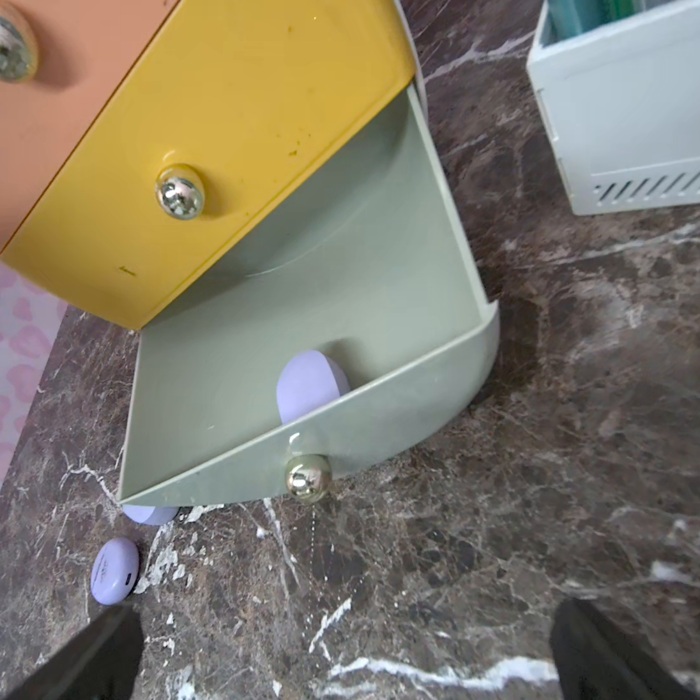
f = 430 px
Q1. For a person standing where the camera is and facing the same way, which hand, right or left, is nearer to the metal knob at (181,187)?
A1. Left.

Q2. Which side edge of the image, left or right, would the metal knob at (181,187) reach if pushed sideways along the longest route out?
A2. Right.

